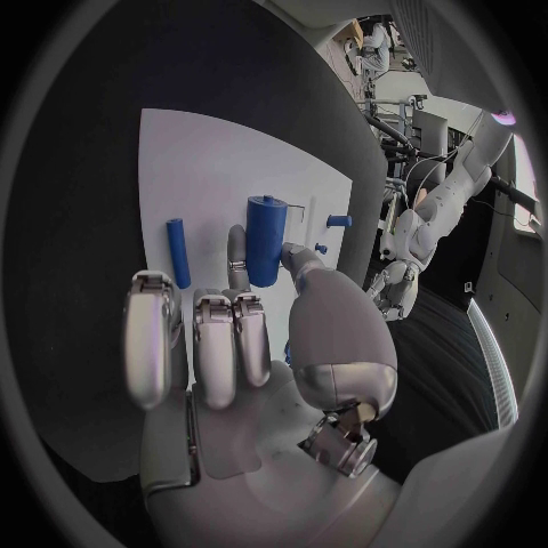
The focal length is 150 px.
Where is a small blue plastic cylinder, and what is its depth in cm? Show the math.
Position in the image: (176, 233)
Opposite edges: (174, 220), (183, 287)
Size in pixels = sqrt((183 - 174)^2 + (287 - 220)^2) = 68 px
Physical size ≈ 5.0 cm
Depth = focal length * physical size / size in pixels = 150 * 5.0 / 68 = 11.0 cm
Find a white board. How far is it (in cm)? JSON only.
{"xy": [200, 170], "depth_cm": 11.9}
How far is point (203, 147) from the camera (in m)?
0.11
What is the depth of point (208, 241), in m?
0.15
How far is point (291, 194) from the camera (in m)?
0.20
